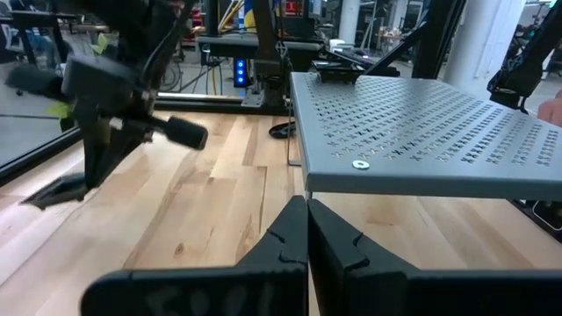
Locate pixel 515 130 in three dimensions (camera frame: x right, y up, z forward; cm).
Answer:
(19.7, 2.6, 23.9)

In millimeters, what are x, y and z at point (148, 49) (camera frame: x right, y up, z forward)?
(-142, 118, 298)

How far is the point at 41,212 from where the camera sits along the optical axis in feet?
1.326

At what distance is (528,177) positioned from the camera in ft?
0.529

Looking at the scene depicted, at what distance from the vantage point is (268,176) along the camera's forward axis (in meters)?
0.492

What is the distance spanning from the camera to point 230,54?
3.739 ft

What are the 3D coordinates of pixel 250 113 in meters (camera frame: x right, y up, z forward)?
(-0.090, 0.130, 0.778)

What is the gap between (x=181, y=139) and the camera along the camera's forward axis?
32.7cm

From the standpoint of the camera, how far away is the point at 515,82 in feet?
2.401

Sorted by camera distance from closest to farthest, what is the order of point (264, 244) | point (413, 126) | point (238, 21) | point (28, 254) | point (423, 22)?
point (264, 244) < point (413, 126) < point (28, 254) < point (423, 22) < point (238, 21)

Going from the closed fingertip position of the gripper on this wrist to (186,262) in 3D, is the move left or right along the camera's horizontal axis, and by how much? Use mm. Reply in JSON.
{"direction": "left", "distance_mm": 125}

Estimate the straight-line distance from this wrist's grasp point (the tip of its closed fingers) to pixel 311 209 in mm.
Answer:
17

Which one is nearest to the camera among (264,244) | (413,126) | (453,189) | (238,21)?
(264,244)

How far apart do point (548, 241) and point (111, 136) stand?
1.803ft

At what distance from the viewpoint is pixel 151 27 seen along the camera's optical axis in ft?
0.959

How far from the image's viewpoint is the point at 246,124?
0.713 meters

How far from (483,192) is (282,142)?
1.581ft

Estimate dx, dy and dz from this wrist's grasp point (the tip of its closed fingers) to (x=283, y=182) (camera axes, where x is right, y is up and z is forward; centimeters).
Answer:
(-1.1, -1.6, 36.8)

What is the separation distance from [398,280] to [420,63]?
2.703 ft

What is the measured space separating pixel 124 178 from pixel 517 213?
614mm

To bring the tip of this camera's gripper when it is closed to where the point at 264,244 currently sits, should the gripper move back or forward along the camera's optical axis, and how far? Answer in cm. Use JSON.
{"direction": "back", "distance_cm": 4.0}

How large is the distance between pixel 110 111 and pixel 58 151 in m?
0.371

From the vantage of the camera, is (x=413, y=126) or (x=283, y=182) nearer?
(x=413, y=126)

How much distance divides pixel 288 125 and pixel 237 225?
0.362m

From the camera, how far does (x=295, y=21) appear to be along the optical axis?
1.284m

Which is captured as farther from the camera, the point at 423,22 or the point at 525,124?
the point at 423,22

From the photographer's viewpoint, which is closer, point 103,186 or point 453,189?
point 453,189
